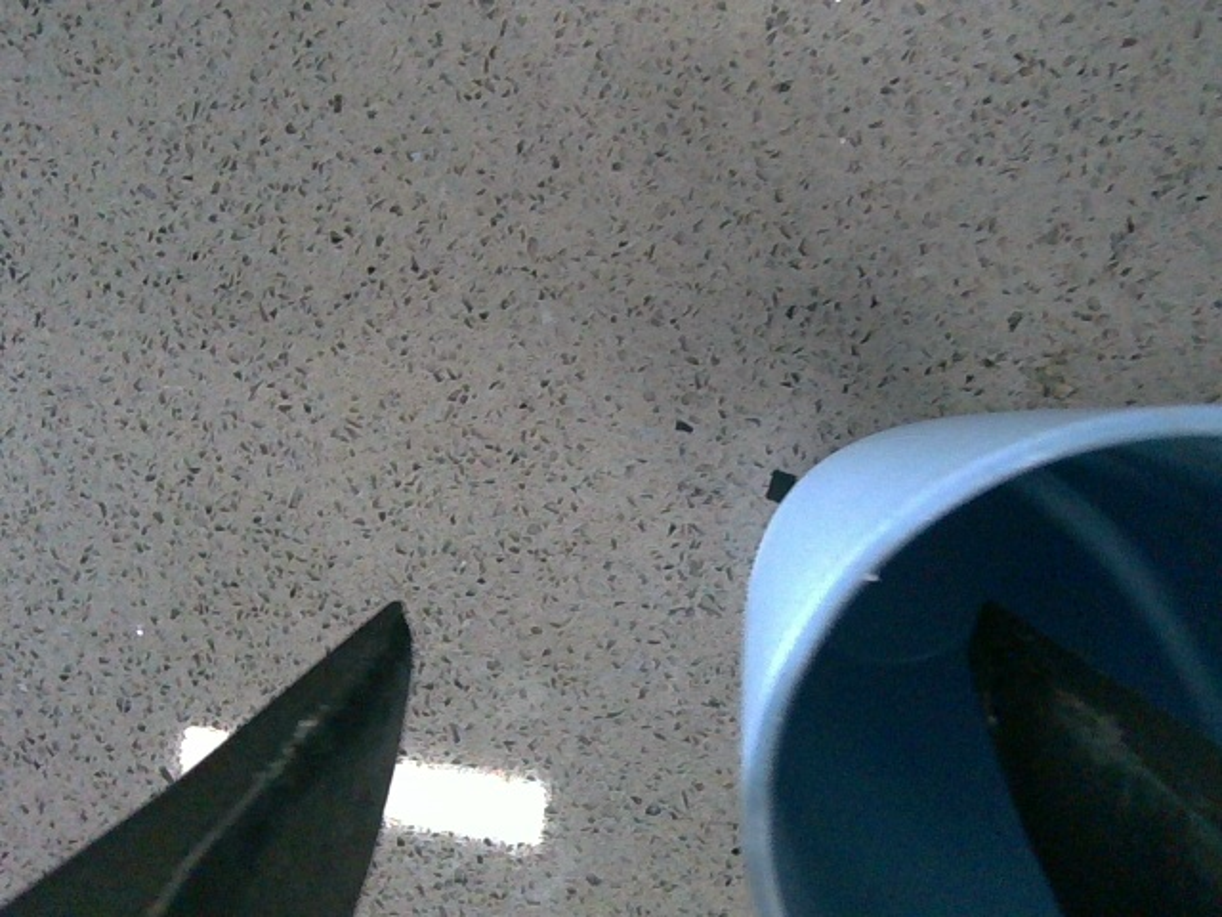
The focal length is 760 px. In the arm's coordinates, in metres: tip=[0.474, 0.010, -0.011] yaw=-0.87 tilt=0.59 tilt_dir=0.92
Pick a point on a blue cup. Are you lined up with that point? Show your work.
Blue cup: pixel (802, 633)
Where the gripper would land: (689, 580)
Gap right in the image: about 0.012 m
Gap up in the image: about 0.005 m (measured in the arm's xy plane; from this camera angle, the point appears below the landing spot)
Image right, in the arm's axes = (cos(yaw), sin(yaw)) = (cos(-0.87), sin(-0.87)) = (0.645, -0.764)
Image up, in the arm's axes = (-sin(yaw), cos(yaw)) = (0.764, 0.645)
Move = gap right * image right + gap up * image up = 0.012 * (0.645, -0.764) + 0.005 * (0.764, 0.645) = (0.012, -0.006) m
Goal = tip + move = (0.474, 0.010) + (0.012, -0.006) = (0.486, 0.004) m
Length of the move = sqrt(0.012^2 + (-0.006)^2) = 0.013 m
Lined up (within 0.02 m)? 0.013 < 0.02, so yes
